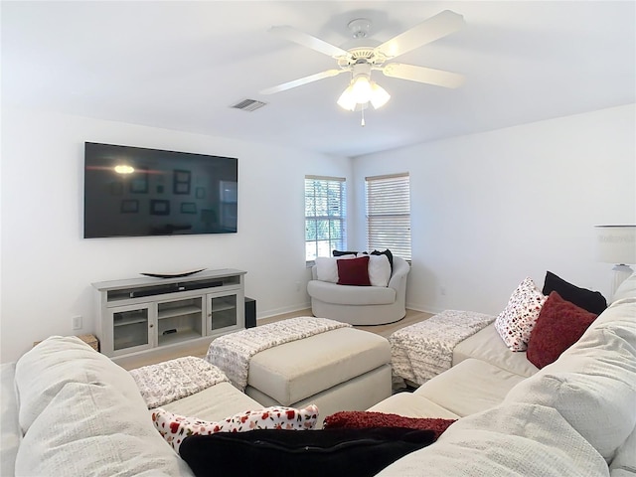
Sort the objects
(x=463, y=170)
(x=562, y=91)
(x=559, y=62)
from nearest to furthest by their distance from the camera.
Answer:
1. (x=559, y=62)
2. (x=562, y=91)
3. (x=463, y=170)

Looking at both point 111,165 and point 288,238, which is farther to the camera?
point 288,238

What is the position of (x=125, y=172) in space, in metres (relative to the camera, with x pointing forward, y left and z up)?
(3.53, 1.95, 0.67)

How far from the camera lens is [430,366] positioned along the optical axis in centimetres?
230

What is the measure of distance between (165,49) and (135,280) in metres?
2.29

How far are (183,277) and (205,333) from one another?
2.11ft

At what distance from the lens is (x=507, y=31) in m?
1.95

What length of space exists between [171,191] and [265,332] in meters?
2.19

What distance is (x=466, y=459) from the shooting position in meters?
0.62

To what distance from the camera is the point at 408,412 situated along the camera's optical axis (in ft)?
4.95

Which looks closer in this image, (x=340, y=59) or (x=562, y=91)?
(x=340, y=59)

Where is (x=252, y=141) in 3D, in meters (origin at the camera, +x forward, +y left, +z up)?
(4.50, 0.84, 1.25)

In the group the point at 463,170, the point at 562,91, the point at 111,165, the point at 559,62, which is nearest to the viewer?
the point at 559,62

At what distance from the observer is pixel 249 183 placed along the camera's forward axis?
4543 mm

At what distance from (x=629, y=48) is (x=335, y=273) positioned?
138 inches

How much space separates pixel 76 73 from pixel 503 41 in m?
2.81

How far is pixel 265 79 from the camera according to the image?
2580 mm

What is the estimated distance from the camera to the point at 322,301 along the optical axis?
459cm

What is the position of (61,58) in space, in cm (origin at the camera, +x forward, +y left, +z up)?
(220, 162, 114)

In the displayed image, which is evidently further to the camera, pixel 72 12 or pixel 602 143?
pixel 602 143

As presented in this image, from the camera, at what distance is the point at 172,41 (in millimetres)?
2029

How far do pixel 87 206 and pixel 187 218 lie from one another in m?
0.96

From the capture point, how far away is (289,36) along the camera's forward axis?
158 centimetres
